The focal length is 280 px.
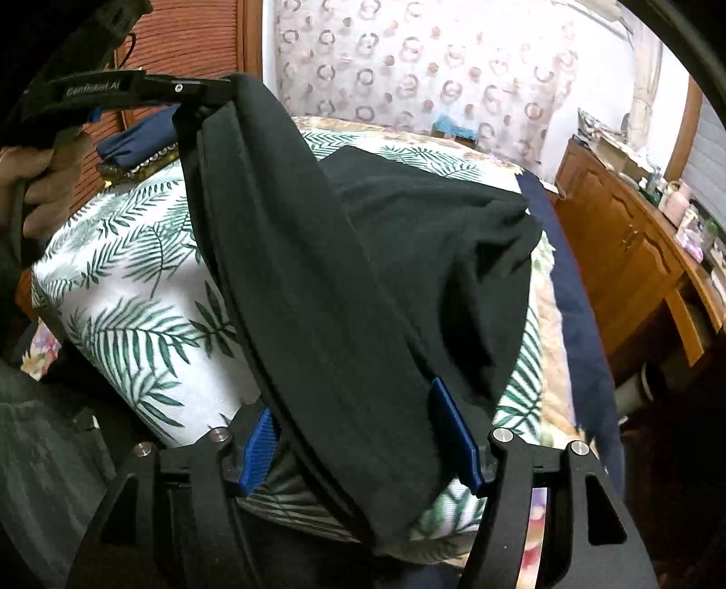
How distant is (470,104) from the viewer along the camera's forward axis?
1444 millimetres

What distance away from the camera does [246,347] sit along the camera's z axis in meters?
0.096

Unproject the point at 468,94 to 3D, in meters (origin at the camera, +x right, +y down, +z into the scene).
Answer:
(0.699, -1.448, 1.397)

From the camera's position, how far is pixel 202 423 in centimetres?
13.2

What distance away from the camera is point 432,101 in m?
1.520

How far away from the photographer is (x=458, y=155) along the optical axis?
1.113 m

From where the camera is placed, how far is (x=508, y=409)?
0.145 metres

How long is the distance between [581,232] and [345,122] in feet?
4.776

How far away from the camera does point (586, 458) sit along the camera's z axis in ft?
0.186

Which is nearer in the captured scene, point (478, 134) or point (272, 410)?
point (272, 410)

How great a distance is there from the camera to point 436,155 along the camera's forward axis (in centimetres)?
40.6

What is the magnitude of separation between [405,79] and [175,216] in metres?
1.959

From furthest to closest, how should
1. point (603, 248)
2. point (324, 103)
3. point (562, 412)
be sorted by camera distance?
1. point (324, 103)
2. point (603, 248)
3. point (562, 412)

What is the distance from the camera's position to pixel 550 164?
153.1 centimetres

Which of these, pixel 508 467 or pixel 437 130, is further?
pixel 437 130

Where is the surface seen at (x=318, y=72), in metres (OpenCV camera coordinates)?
(-0.337, -1.747, 1.520)

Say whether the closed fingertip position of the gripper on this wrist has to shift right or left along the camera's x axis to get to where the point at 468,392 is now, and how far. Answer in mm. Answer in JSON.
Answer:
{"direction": "right", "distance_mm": 57}

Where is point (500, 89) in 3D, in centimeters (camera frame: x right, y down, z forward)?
(89.6, -145.9, 127.7)

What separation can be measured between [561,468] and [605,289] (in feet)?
4.543

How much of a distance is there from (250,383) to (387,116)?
2120 mm

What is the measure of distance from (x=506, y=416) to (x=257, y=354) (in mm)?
136

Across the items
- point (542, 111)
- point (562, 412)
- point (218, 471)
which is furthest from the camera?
point (542, 111)

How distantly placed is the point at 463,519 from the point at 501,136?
2116mm

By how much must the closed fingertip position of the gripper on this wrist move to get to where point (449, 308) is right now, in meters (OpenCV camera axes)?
(0.052, -0.038, 0.043)

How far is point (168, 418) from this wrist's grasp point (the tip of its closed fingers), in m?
0.120

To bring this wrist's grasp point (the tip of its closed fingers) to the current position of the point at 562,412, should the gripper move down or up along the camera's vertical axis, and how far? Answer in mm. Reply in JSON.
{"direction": "down", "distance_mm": 138}

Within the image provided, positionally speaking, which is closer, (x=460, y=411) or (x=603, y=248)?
(x=460, y=411)
